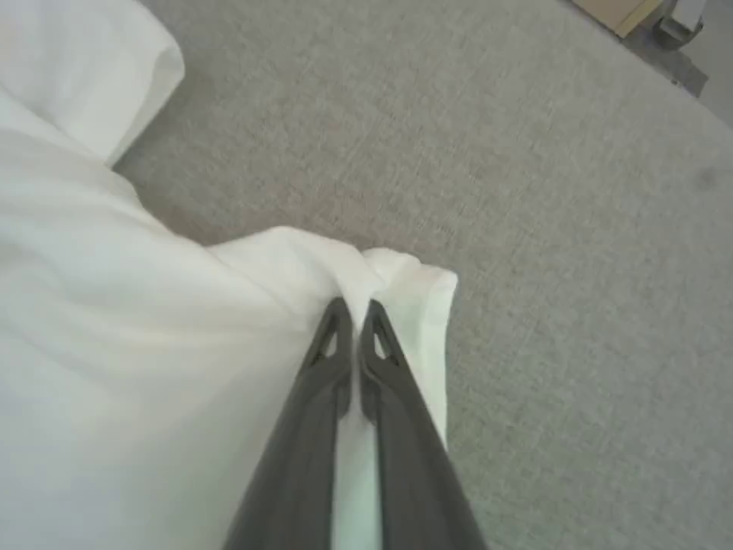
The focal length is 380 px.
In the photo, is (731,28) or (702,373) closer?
(702,373)

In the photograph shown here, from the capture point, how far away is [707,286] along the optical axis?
0.179 m

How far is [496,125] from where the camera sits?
6.76 inches

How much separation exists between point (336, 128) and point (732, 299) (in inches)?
7.87

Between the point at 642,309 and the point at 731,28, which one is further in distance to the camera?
the point at 731,28

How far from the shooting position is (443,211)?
15.4 cm

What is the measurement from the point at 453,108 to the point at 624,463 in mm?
159

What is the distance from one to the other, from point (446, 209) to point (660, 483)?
13.6 centimetres

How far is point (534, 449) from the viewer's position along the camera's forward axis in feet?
0.457

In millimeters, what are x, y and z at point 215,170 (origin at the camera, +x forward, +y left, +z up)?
(136, 56, 39)

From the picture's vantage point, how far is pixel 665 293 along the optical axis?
17.2cm

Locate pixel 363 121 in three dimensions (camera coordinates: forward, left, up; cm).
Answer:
(15.5, 0.1, 6.4)

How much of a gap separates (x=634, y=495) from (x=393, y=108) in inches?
7.06

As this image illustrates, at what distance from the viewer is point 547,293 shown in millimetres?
156

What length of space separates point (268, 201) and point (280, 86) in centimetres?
5.1

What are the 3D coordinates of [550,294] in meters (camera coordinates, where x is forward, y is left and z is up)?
(0.156, -0.074, -0.008)

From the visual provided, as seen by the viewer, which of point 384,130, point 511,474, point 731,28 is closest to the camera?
point 511,474

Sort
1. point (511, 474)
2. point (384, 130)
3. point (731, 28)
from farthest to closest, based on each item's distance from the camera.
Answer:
point (731, 28) → point (384, 130) → point (511, 474)

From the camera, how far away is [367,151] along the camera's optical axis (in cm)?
15.2

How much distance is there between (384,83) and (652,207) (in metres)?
0.137

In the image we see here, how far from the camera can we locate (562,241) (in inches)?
6.46

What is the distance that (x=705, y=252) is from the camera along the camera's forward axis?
0.602 feet

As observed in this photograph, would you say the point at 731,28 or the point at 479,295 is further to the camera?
the point at 731,28
